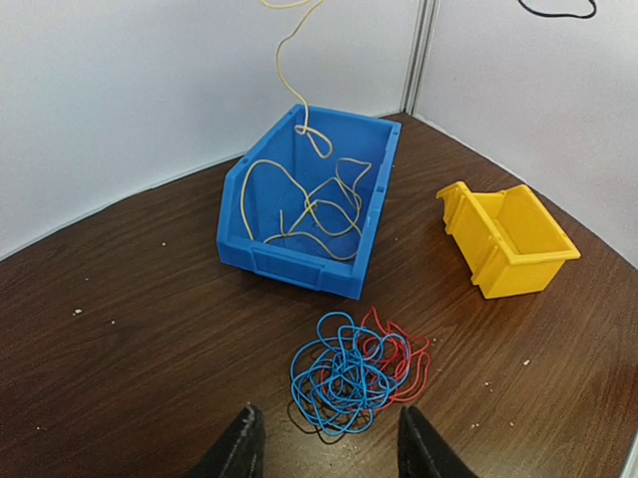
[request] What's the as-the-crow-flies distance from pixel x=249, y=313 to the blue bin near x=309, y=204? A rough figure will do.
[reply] About 7 inches
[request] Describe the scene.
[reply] A dark wooden surface holds a blue bin, a smaller yellow bin and a tangled pile of blue, red and black cords. Pale yellow cord lies in the blue bin and hangs above it. Two dark gripper fingers show at the bottom edge, and white panels stand behind.
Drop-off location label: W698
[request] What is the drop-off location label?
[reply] The drop-off location label is W698.
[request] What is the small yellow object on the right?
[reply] An open plastic bin
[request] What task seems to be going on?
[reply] Sorting tangled cords into bins
